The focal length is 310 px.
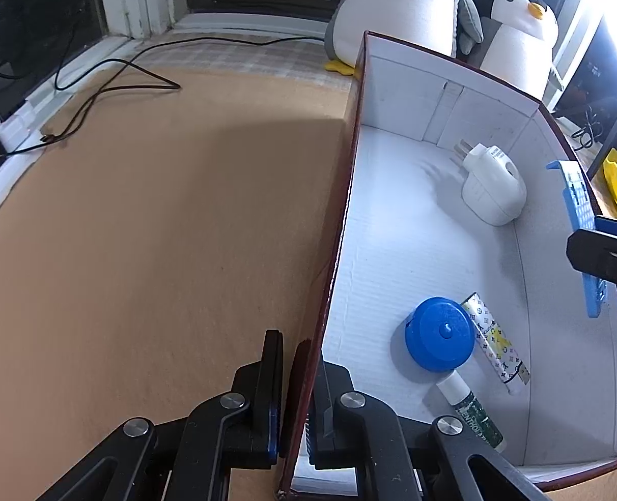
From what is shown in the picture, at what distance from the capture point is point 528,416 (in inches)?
6.59

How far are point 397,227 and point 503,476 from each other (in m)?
0.21

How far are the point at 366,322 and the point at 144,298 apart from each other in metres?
0.15

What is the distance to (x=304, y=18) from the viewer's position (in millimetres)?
429

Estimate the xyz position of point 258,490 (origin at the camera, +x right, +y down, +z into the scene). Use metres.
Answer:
(-0.026, 0.133, 0.136)

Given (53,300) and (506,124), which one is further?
(506,124)

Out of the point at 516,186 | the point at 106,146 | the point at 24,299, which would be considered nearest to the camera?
the point at 24,299

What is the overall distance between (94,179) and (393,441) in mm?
297

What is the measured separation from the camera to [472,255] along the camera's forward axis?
23.6 centimetres

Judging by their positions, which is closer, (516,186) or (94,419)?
(94,419)

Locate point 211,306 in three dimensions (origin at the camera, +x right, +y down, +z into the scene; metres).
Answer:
(-0.061, 0.035, 0.190)

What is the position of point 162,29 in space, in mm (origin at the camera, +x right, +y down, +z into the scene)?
(-258, -406, 418)

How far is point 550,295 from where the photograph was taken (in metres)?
0.19

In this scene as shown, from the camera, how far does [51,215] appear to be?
0.683 feet

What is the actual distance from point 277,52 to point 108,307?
1.317 feet

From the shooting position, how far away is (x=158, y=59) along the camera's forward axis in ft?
1.20

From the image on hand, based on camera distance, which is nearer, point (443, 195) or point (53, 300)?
point (53, 300)

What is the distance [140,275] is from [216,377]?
0.291ft

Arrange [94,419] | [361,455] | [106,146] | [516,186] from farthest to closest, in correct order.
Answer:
[106,146], [516,186], [94,419], [361,455]

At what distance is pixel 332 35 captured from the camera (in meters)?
0.35

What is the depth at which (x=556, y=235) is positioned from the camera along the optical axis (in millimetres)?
193

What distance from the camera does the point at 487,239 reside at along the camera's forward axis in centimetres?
24.7

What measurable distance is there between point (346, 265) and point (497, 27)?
0.40 meters
